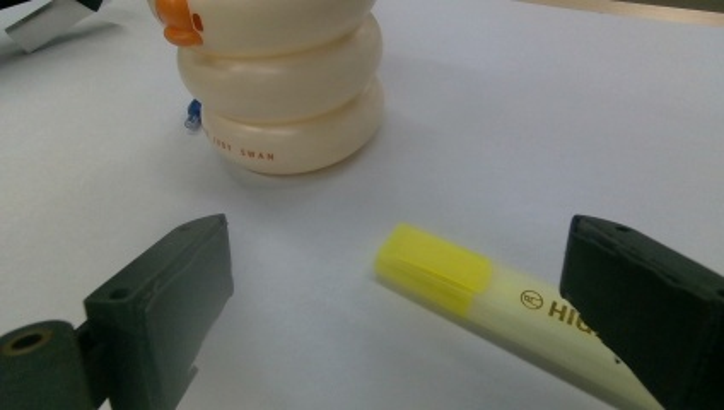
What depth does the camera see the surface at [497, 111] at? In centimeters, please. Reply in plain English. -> The surface at [497, 111] has a depth from the camera of 23 centimeters.
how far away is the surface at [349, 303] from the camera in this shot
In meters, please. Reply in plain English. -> Measured from the camera, the surface at [349, 303] is 0.15 meters away.
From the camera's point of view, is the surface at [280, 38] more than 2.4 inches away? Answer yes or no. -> Yes
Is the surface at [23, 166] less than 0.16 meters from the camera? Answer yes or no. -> No
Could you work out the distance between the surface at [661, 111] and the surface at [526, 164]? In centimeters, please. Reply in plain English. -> Between the surface at [661, 111] and the surface at [526, 164], the distance is 10 centimeters.
